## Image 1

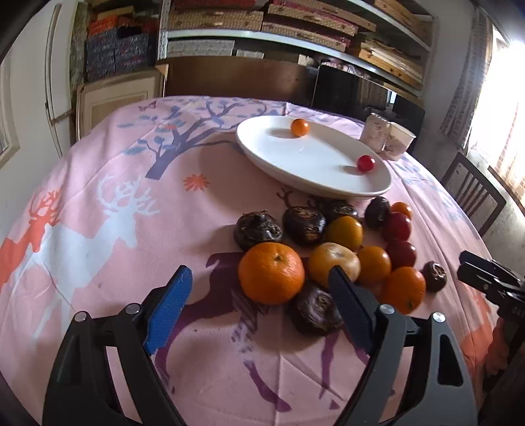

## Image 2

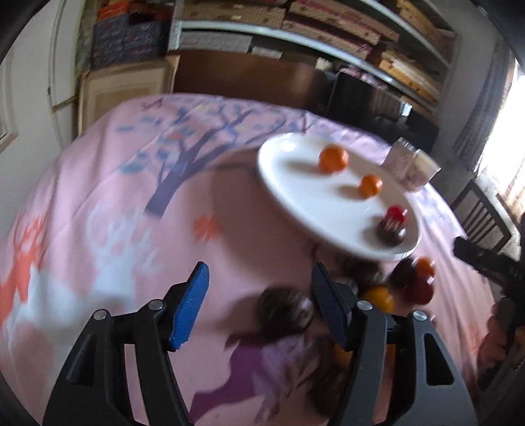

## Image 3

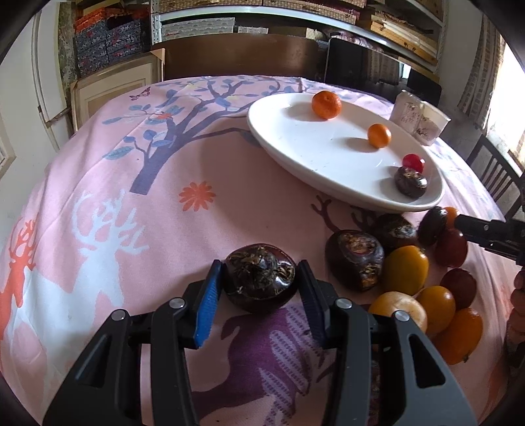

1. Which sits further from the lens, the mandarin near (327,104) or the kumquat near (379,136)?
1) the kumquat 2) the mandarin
2
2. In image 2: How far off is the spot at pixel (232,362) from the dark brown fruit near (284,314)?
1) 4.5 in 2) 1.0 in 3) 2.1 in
3
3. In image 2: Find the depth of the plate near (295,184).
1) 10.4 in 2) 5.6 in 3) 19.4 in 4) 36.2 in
1
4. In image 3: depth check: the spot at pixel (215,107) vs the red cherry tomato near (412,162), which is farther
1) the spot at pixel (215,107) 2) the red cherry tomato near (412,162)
1
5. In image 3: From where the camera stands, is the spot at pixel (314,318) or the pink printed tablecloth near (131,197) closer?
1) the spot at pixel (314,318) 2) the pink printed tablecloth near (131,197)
1
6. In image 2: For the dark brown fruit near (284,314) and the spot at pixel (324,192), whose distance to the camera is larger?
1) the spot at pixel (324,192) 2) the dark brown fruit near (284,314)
1
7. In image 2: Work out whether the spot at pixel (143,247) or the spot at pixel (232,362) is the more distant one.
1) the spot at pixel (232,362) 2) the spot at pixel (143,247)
2
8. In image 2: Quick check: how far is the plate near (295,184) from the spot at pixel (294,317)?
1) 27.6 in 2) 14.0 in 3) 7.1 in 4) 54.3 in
3
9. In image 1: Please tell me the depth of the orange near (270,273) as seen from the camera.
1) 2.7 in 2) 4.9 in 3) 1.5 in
2
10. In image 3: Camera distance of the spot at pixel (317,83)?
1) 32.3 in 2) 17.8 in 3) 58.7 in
2
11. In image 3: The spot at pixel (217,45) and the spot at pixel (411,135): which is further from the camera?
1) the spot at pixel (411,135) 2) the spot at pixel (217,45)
2
